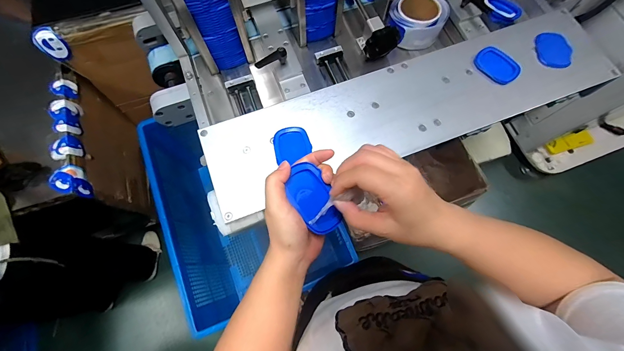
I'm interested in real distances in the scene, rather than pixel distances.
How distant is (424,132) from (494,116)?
0.163 m

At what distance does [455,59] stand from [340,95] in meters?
0.239

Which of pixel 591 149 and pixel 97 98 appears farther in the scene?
pixel 591 149

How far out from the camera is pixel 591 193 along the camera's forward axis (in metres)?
1.519

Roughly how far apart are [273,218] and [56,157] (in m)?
0.788

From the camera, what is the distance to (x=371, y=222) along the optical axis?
0.263 meters

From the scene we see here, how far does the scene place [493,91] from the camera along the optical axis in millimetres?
531

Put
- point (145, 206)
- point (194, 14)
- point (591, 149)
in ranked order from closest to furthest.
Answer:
point (194, 14), point (145, 206), point (591, 149)

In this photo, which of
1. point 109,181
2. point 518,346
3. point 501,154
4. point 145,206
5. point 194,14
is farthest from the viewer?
point 501,154

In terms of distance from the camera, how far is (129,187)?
97.1 cm

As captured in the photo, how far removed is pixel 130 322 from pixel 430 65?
1.576m

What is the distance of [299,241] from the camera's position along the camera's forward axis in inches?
10.92

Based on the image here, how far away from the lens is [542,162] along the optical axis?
1.392 meters

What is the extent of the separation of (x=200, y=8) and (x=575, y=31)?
28.44 inches

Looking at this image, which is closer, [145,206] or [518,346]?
[518,346]

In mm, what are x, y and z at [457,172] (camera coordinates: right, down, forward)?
(616, -11, 1161)

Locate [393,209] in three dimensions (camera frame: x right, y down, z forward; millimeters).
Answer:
(73, 30, 244)

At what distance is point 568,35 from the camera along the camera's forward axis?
1.847 feet

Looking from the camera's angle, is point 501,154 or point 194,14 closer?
point 194,14

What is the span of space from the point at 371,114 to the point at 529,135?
131.9cm

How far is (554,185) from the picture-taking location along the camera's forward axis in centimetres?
147.8

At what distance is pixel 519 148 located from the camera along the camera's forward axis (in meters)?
1.433

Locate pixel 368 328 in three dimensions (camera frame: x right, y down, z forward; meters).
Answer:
(0.050, 0.133, 0.240)
